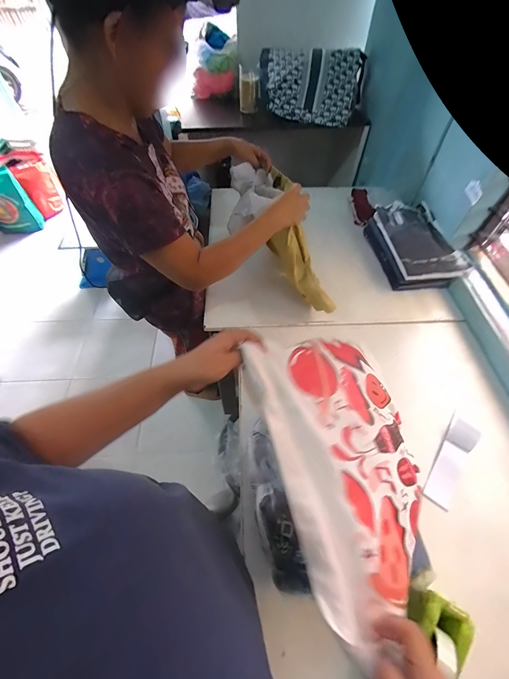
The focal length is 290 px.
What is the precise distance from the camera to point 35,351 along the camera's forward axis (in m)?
1.590

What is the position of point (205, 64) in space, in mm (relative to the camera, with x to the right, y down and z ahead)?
(-215, -1205, 1288)

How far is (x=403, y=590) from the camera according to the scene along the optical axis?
368 millimetres

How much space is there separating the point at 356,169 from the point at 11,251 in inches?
90.57

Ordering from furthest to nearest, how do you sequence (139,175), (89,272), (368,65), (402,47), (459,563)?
(89,272) > (368,65) > (402,47) > (459,563) > (139,175)

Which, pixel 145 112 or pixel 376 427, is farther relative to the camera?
pixel 145 112

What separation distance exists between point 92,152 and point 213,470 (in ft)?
3.779

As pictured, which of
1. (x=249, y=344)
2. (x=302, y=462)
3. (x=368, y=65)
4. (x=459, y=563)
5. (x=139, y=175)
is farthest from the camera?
(x=368, y=65)

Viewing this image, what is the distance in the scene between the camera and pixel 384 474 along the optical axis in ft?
1.411

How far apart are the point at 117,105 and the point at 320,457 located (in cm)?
63.6

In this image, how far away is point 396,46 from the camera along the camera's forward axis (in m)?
1.106

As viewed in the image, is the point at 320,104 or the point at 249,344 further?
the point at 320,104

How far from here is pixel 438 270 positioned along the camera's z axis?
0.894m

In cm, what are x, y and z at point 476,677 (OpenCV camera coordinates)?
(36.2, 55.1, 47.9)

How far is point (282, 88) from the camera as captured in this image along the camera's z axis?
1.152 metres

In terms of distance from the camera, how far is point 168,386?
0.401 metres

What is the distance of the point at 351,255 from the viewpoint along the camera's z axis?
100.1 cm

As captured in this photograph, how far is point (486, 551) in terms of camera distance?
56.8cm

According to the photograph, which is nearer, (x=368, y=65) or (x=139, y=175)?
(x=139, y=175)

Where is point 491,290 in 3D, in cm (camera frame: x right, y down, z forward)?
(70.3, -14.7, 87.2)

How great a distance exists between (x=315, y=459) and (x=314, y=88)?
1390 mm

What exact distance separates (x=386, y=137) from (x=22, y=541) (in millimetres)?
1624

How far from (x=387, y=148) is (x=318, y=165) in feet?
1.432
